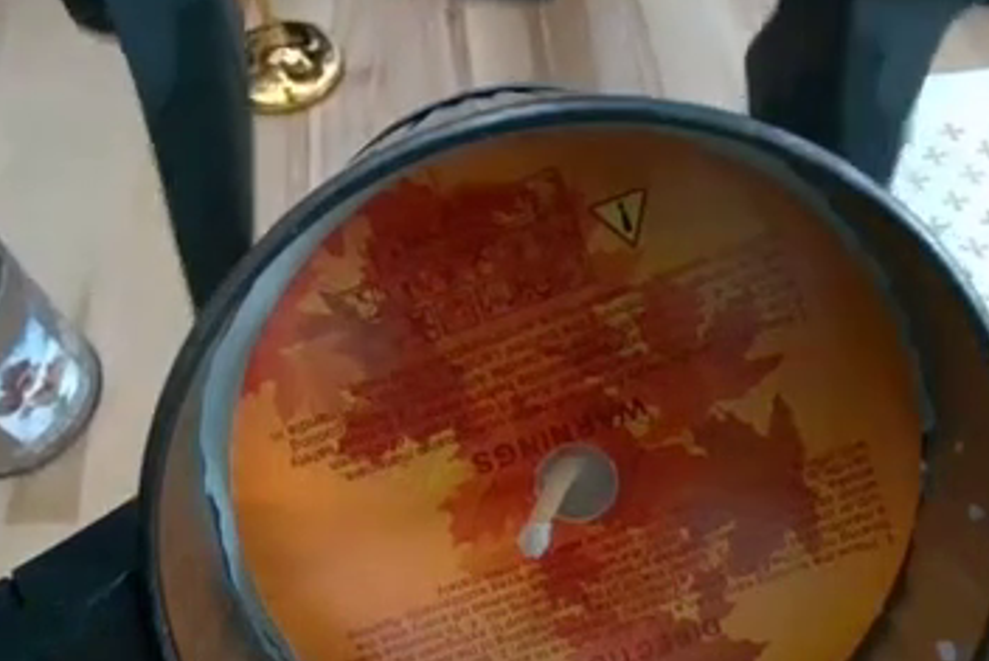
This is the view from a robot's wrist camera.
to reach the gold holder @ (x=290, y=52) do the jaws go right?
no
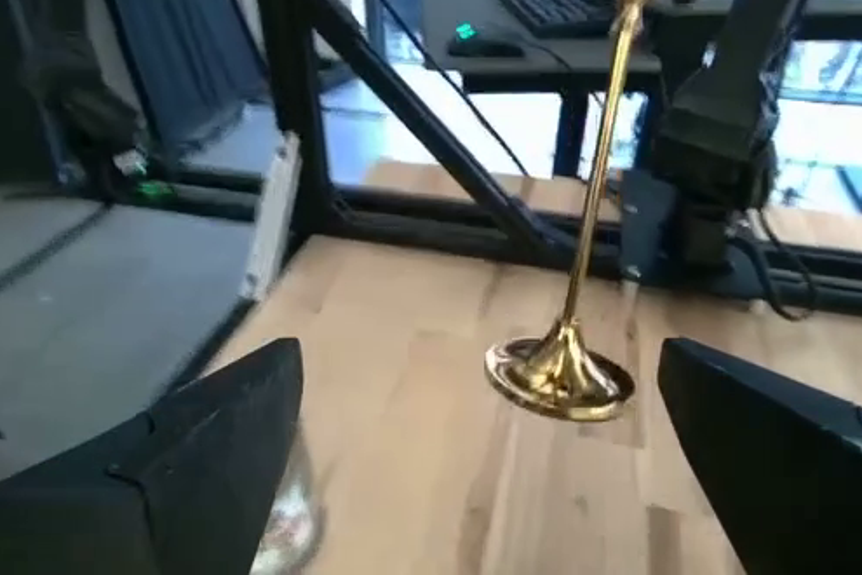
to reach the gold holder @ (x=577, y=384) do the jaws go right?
yes
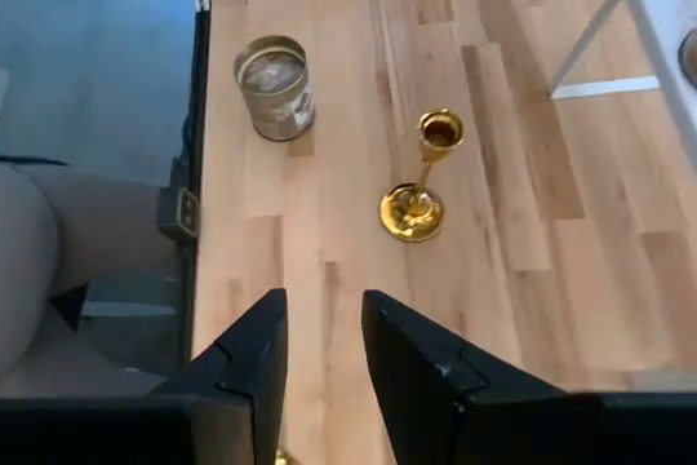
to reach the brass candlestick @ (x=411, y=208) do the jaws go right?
yes
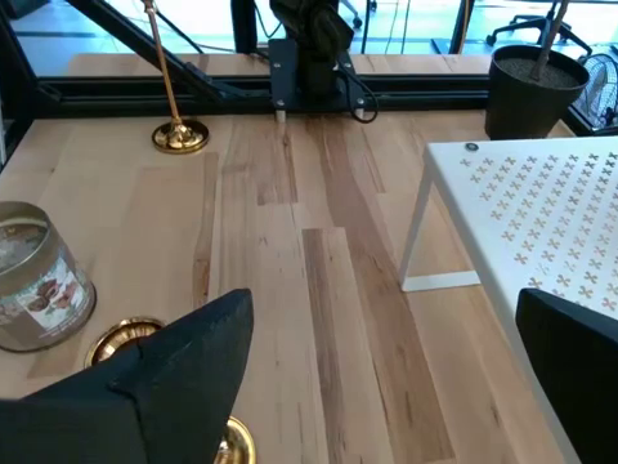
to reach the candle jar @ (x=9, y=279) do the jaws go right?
no
